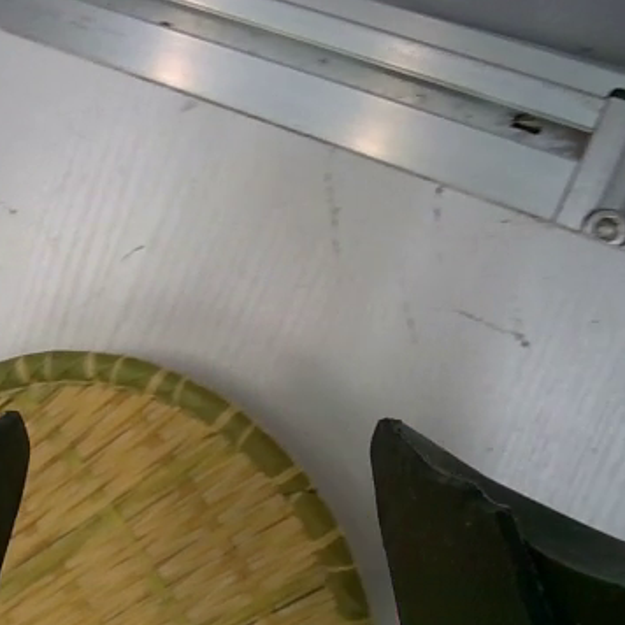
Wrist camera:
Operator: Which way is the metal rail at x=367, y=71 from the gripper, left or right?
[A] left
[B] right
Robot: B
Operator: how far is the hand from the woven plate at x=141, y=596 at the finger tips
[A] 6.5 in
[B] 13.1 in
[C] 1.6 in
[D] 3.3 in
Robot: D
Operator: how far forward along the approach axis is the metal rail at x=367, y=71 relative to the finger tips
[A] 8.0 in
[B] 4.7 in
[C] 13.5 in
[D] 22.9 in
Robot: B
